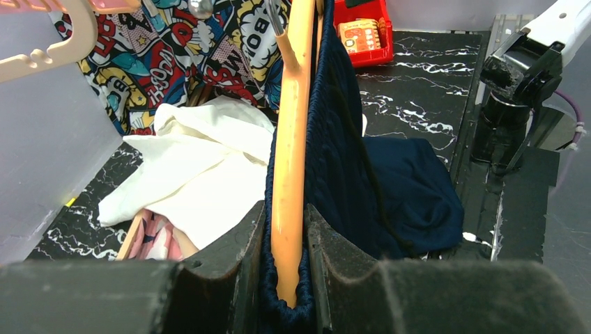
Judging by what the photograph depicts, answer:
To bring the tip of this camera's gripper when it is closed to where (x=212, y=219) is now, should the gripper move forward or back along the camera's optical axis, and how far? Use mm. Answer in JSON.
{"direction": "forward", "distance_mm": 315}

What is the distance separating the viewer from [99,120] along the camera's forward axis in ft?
2.27

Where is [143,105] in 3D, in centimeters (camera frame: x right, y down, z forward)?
(-35.7, -15.7, 72.9)

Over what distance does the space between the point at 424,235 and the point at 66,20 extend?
749 mm

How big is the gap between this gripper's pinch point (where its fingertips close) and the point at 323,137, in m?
0.07

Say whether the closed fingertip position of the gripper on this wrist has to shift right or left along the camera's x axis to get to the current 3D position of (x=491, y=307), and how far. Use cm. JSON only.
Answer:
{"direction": "right", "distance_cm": 2.3}

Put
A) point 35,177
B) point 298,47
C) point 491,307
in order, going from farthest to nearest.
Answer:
point 35,177
point 298,47
point 491,307

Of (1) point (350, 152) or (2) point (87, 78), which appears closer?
(1) point (350, 152)

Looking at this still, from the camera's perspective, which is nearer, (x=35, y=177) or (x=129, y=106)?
(x=35, y=177)

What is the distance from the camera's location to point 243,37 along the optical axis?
1.620 ft

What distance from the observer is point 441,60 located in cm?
61.9

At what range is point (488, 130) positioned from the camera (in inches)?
19.01

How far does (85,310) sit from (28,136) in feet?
2.47

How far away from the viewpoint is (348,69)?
0.26 m

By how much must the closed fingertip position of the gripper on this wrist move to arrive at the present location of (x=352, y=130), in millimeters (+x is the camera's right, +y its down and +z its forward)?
(57, -52, 116)

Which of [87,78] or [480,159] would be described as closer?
[480,159]

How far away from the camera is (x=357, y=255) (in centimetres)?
8.0

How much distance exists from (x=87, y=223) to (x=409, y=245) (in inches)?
24.18

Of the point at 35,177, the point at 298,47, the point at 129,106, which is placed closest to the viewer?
the point at 298,47

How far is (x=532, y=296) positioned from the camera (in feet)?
0.10

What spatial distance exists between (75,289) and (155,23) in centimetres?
61.8

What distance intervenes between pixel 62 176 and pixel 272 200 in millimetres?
737

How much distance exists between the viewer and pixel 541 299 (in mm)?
31

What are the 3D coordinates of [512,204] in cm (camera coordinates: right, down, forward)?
(32.2, 5.0, 43.0)

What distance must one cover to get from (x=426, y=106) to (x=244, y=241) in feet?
1.85

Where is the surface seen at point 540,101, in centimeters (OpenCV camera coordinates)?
(34.8, -9.5, 41.3)

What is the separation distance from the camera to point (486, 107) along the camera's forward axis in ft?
1.58
